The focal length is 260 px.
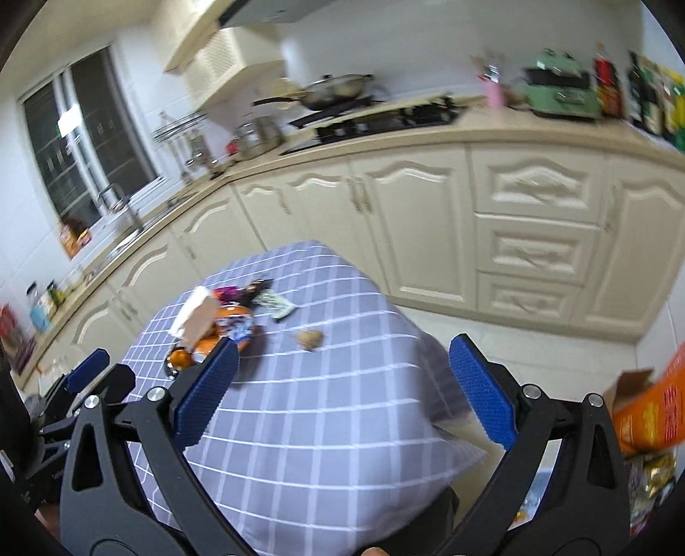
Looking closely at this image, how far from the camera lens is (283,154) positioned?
1.097 metres

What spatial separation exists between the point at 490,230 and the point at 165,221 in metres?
1.383

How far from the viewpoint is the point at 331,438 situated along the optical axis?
0.636 ft

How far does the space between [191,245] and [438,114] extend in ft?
4.225

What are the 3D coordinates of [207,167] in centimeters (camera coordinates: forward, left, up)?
(171.0, 103.1, 72.8)

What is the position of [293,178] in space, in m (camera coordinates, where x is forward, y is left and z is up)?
(1.056, 0.214, 0.362)

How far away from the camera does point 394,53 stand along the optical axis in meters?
0.936

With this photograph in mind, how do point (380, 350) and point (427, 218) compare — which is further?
point (427, 218)

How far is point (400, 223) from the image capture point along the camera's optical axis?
2.994 ft

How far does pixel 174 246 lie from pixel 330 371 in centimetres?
122.9

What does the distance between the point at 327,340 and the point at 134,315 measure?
123.2cm

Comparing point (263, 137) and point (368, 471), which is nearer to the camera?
point (368, 471)

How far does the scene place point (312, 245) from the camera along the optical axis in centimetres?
49.3

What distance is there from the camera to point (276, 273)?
445 mm

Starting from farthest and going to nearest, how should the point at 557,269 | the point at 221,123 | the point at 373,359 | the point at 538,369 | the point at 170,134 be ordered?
the point at 221,123 > the point at 170,134 > the point at 538,369 > the point at 557,269 > the point at 373,359

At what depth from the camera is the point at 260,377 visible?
0.904ft

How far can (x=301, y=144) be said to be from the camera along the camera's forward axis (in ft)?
3.783
